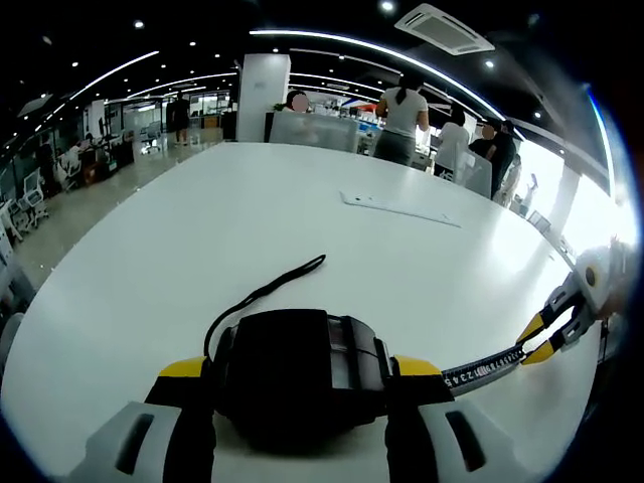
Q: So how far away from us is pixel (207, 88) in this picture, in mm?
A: 3858
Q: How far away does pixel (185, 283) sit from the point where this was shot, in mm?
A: 182
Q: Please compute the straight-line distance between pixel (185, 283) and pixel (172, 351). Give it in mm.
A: 74
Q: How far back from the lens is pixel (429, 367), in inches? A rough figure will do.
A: 3
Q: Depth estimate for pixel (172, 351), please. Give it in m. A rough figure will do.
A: 0.13
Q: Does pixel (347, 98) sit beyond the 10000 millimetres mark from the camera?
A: no
